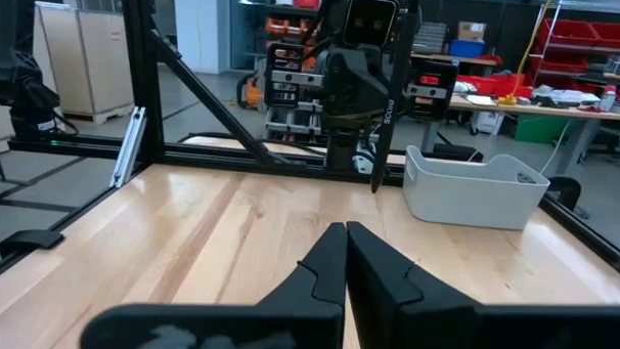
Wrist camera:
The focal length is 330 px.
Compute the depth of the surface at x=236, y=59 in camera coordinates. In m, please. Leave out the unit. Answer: 5.33
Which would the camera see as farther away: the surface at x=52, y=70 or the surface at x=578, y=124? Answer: surface at x=52, y=70
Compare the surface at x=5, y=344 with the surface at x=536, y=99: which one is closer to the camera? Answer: surface at x=5, y=344
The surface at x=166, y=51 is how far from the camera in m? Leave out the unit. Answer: 0.55
